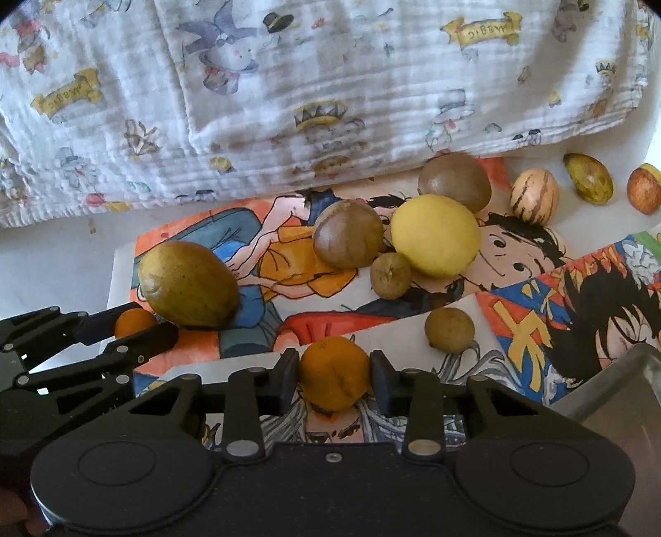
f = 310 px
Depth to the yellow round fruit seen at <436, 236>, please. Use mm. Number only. 186
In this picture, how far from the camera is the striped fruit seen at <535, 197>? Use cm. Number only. 22.2
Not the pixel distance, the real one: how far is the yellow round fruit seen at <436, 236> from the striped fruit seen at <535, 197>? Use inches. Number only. 5.0
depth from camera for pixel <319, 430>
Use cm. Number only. 14.7
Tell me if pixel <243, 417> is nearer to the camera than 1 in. No
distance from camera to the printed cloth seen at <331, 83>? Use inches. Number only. 6.8
